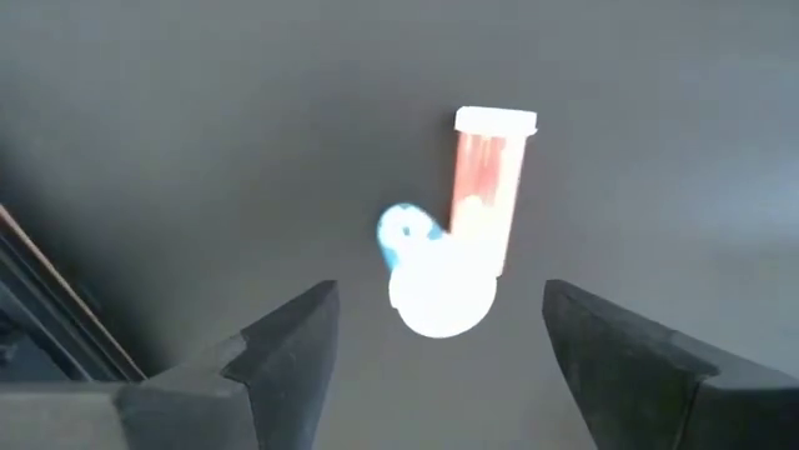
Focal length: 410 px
Depth aside, aligning with the upright blue bottle located at (431, 270) needs a move of zero centimetres left and one centimetre up.
